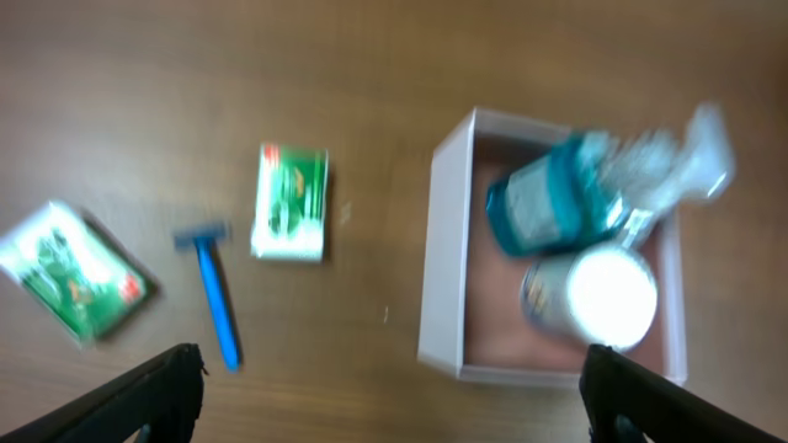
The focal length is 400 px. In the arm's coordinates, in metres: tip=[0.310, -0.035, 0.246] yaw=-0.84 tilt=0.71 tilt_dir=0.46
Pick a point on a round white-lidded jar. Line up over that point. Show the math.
Round white-lidded jar: at (589, 289)
Going straight down, the gripper lands at: (324, 326)
Gap right in the picture ≈ 0.201 m
Gap up in the picture ≈ 0.031 m
Picture right, in the arm's axes = (cos(yaw), sin(yaw)) = (cos(-0.84), sin(-0.84)) = (0.667, -0.745)
Picture up, in the arm's axes = (-sin(yaw), cos(yaw)) = (0.745, 0.667)
Move = gap right × picture right + gap up × picture up = 0.201 × (0.667, -0.745) + 0.031 × (0.745, 0.667) = (0.157, -0.129) m
Target = tip + move = (0.310, -0.035) + (0.157, -0.129) = (0.467, -0.164) m
Distance to move = √(0.157² + (-0.129)²) = 0.203 m
Lined up before the move (within 0.02 m)? 0.203 ≥ 0.02, so no
